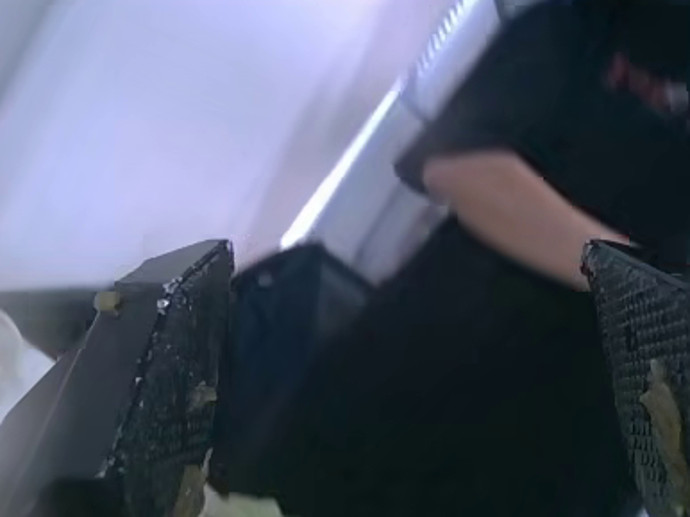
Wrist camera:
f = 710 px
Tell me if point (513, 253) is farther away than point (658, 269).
Yes
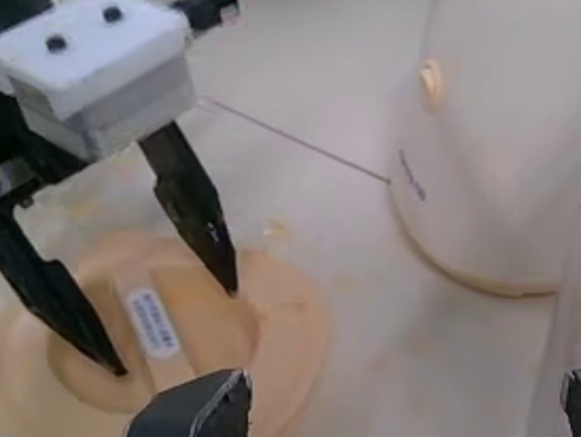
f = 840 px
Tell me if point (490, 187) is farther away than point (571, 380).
Yes
